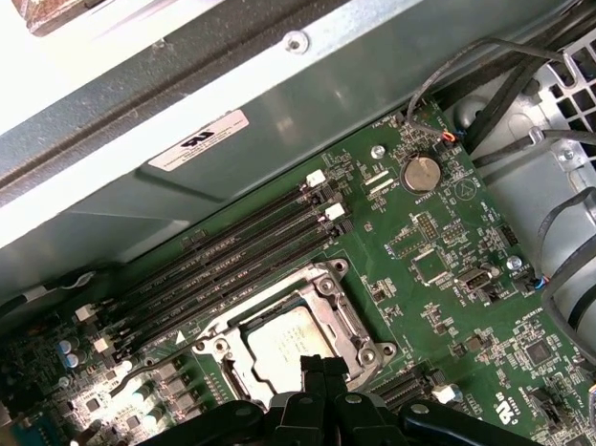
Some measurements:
1. What depth would a depth sensor at the camera report for pixel (514, 166), in cm?
~23.0 cm
2. For my depth test, please say which of pixel (77, 253) and pixel (512, 247) is the farther object.
pixel (512, 247)
3. Between pixel (187, 170) and pixel (537, 105), which is nearer the lens?
pixel (187, 170)
4. Pixel (558, 149) is how far from the camera, in cm?
~22.7 cm
5. Estimate how far from the lens pixel (247, 244) is. I need it in cm.
~22.0 cm
6. how far apart pixel (514, 166) and pixel (537, 105)
I need it in cm.
~4.2 cm
